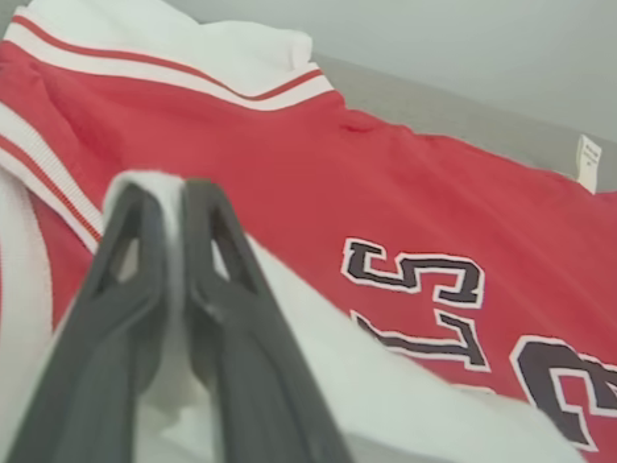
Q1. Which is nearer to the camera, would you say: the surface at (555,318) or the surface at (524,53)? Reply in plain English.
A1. The surface at (555,318) is nearer the lens.

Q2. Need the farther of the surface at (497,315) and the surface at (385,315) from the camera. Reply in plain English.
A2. The farther one is the surface at (497,315).

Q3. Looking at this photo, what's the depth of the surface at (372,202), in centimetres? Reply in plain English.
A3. 28.8 cm.

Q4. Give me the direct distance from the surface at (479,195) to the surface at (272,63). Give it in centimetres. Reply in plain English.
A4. Around 12.0 cm, point to point.

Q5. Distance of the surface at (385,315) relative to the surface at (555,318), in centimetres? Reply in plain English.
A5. I get 9.8 cm.

